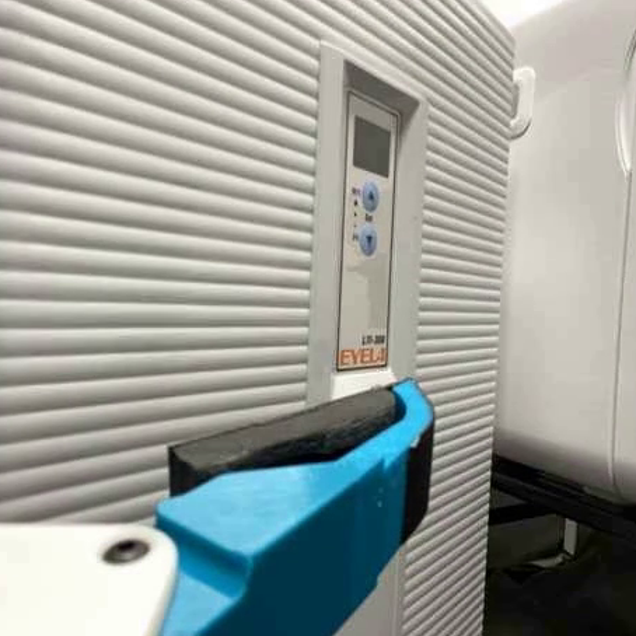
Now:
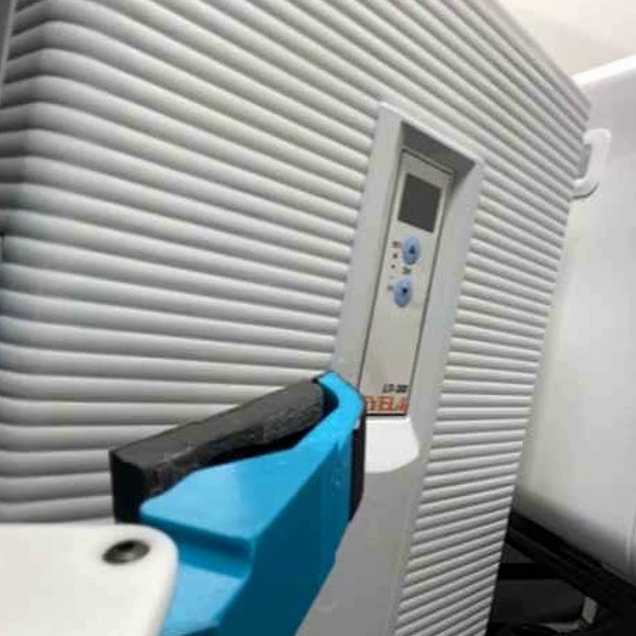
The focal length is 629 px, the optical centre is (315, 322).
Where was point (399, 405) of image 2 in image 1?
[380, 356]
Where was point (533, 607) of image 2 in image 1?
[517, 547]
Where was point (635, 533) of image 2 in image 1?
[614, 453]
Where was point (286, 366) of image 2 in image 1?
[266, 325]
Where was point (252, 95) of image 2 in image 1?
[193, 38]
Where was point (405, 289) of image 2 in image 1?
[370, 237]
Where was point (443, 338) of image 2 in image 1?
[411, 284]
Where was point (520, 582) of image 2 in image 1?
[504, 525]
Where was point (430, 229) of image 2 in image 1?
[385, 173]
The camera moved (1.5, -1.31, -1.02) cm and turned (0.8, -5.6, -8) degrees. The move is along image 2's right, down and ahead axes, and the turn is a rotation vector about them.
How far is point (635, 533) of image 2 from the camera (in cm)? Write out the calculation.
Same point in image 1: (614, 453)
Lens distortion: small
Without the rotation = (614, 453) rotated by (-0.8, 5.6, 8) degrees = (671, 516)
Disparity in x = 671 - 635 = 36 px
Pixels from centre = 671 - 315 = 356 px
Depth = (focal length · move right - pixels from centre · move ahead) / disparity = (629 · 1.5 - 356 · (-1.02)) / 36 = (943.5 - (-363.12)) / 36 = 1306.62 / 36 = 36.3 cm
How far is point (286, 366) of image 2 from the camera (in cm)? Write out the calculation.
Same point in image 1: (266, 325)
Lens distortion: small
Without the rotation = (266, 325) rotated by (-0.8, 5.6, 8) degrees = (327, 331)
Disparity in x = 327 - 286 = 41 px
Pixels from centre = 327 - 315 = 12 px
Depth = (focal length · move right - pixels from centre · move ahead) / disparity = (629 · 1.5 - 12 · (-1.02)) / 41 = (943.5 - (-12.24)) / 41 = 955.74 / 41 = 23.3 cm
